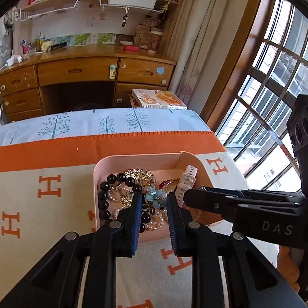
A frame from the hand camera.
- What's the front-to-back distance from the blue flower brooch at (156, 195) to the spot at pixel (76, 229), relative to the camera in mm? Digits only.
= 30
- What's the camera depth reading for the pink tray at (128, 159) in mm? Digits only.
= 224
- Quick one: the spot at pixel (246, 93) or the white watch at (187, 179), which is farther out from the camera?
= spot at pixel (246, 93)
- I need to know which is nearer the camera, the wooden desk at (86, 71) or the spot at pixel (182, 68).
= wooden desk at (86, 71)
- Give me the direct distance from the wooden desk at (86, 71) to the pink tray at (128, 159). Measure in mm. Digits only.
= 728
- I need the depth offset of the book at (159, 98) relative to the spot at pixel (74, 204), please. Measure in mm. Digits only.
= 503
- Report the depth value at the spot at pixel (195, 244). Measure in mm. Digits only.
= 62
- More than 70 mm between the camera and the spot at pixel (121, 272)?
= Yes.
